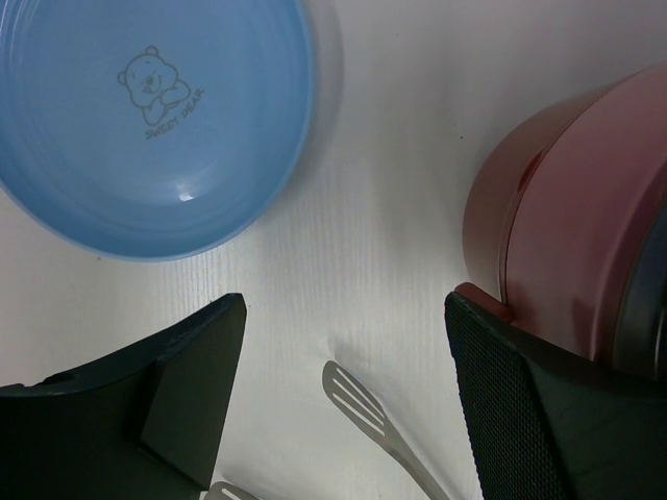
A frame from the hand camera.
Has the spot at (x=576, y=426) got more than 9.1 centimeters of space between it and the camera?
no

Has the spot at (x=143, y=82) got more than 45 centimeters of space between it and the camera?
no

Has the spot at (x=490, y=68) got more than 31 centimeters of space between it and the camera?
no

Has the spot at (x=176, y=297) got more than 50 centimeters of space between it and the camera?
no

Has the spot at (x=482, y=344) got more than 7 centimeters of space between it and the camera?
yes

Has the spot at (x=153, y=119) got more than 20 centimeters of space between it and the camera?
yes

